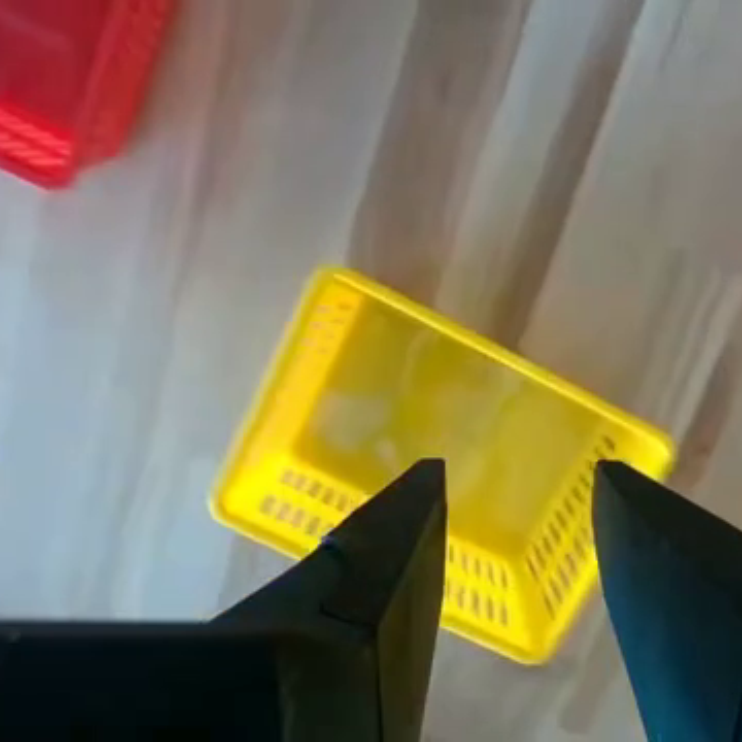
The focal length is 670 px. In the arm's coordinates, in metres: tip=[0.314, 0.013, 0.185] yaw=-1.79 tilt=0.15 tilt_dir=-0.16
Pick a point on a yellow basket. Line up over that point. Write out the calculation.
Yellow basket: pixel (394, 390)
Going straight down, the gripper lands at: (501, 346)
Gap right in the image ≈ -0.048 m
Gap up in the image ≈ -0.027 m
Image right, in the arm's axes = (cos(yaw), sin(yaw)) = (cos(-1.79), sin(-1.79)) = (-0.217, -0.976)
Image up, in the arm's axes = (-sin(yaw), cos(yaw)) = (0.976, -0.217)
Move = gap right × image right + gap up × image up = -0.048 × (-0.217, -0.976) + (-0.027) × (0.976, -0.217) = (-0.016, 0.053) m
Target = tip + move = (0.314, 0.013) + (-0.016, 0.053) = (0.298, 0.066) m
Distance to move = √((-0.016)² + 0.053²) = 0.055 m
Lined up before the move (within 0.02 m)? 0.055 ≥ 0.02, so no
